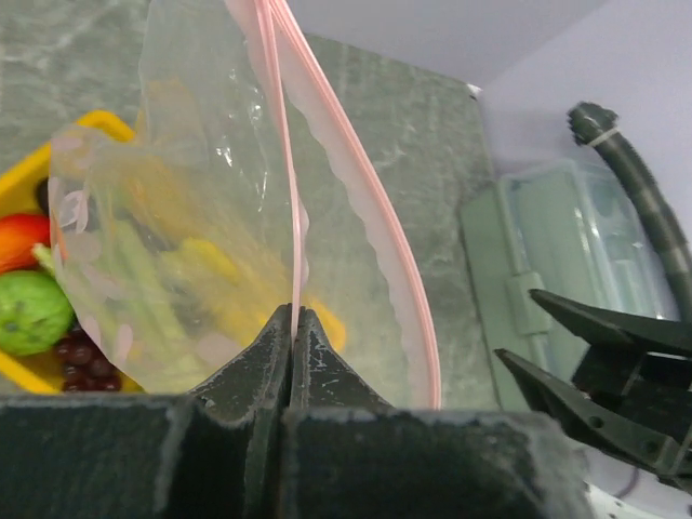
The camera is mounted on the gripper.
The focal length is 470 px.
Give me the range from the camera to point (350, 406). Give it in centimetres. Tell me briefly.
Close to 7.6 cm.

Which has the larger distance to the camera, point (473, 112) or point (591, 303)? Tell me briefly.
Looks like point (473, 112).

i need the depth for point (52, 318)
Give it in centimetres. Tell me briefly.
Roughly 36.9 cm from the viewpoint.

